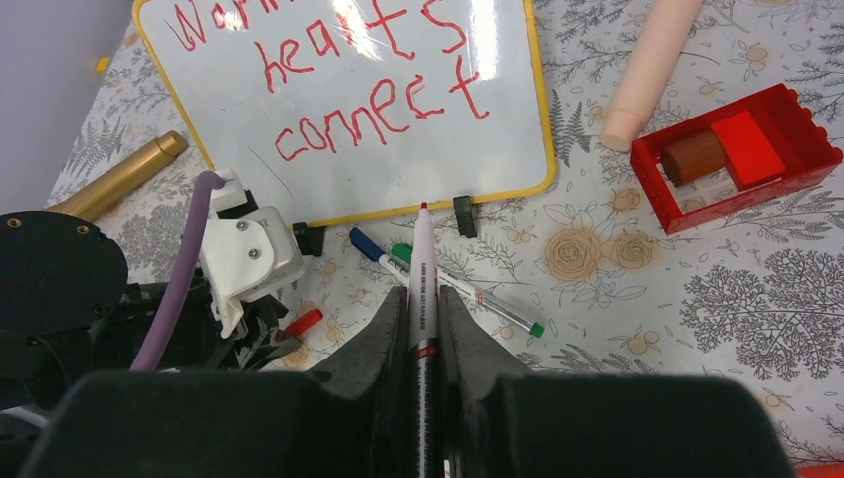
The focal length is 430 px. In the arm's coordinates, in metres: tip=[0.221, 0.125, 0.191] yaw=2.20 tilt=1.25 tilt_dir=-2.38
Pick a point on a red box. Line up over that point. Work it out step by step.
Red box: pixel (810, 158)
Where the gripper would land: (521, 351)
Gap right in the image ≈ 0.192 m
Gap up in the image ≈ 0.105 m
Image right, in the arm's axes = (cos(yaw), sin(yaw)) = (cos(2.20), sin(2.20)) = (-0.589, 0.808)
Image up, in the arm's axes = (-sin(yaw), cos(yaw)) = (-0.808, -0.589)
Move = gap right · image right + gap up · image up = 0.192 · (-0.589, 0.808) + 0.105 · (-0.808, -0.589) = (-0.198, 0.093) m
Target = tip + move = (0.221, 0.125) + (-0.198, 0.093) = (0.023, 0.218) m
Length of the move = √((-0.198)² + 0.093²) = 0.219 m
Lined up already (within 0.02 m)? 0.219 ≥ 0.02, so no
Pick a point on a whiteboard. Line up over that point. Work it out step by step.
Whiteboard: pixel (364, 104)
Where the gripper would land: (521, 351)
Gap right in the image ≈ -0.087 m
Gap up in the image ≈ 0.176 m
Image right, in the arm's axes = (cos(yaw), sin(yaw)) = (cos(2.20), sin(2.20)) = (-0.589, 0.808)
Image up, in the arm's axes = (-sin(yaw), cos(yaw)) = (-0.808, -0.589)
Move = gap right · image right + gap up · image up = -0.087 · (-0.589, 0.808) + 0.176 · (-0.808, -0.589) = (-0.091, -0.174) m
Target = tip + move = (0.221, 0.125) + (-0.091, -0.174) = (0.130, -0.049) m
Length of the move = √((-0.091)² + (-0.174)²) = 0.196 m
Lined up already (within 0.02 m)? 0.196 ≥ 0.02, so no
